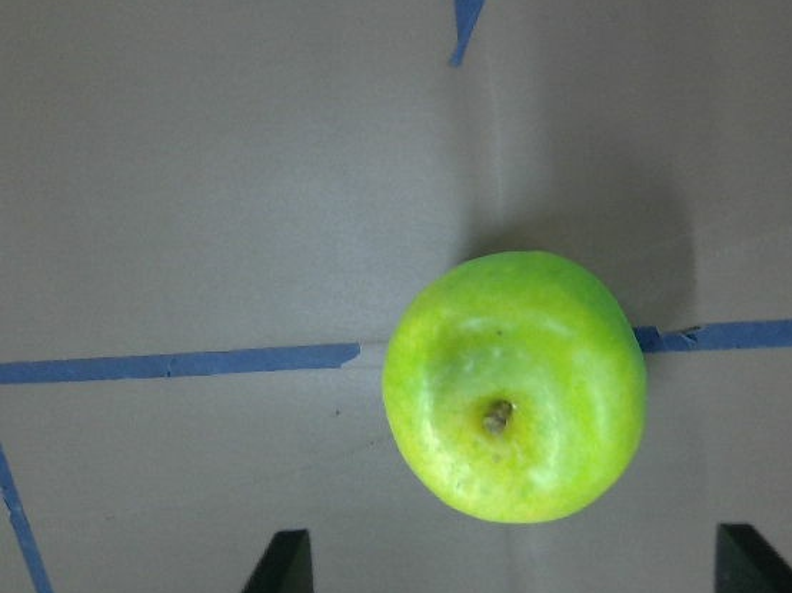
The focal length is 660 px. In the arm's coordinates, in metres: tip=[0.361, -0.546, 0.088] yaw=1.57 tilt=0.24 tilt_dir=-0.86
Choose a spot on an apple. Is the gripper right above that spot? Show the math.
Apple: pixel (512, 377)
Going straight down, the gripper lands at: (521, 491)
Offset right in the picture ≈ -0.003 m
Offset up in the picture ≈ 0.032 m
Picture right, in the arm's axes = (cos(yaw), sin(yaw)) = (cos(1.57), sin(1.57)) = (0.001, 1.000)
Picture up, in the arm's axes = (-sin(yaw), cos(yaw)) = (-1.000, 0.001)
Move = offset right × picture right + offset up × picture up = -0.003 × (0.001, 1.000) + 0.032 × (-1.000, 0.001) = (-0.032, -0.003) m
New position = tip + move = (0.361, -0.546) + (-0.032, -0.003) = (0.329, -0.549) m
Distance to move = √((-0.032)² + (-0.003)²) = 0.032 m
Lined up (within 0.02 m)? 0.032 ≥ 0.02, so no
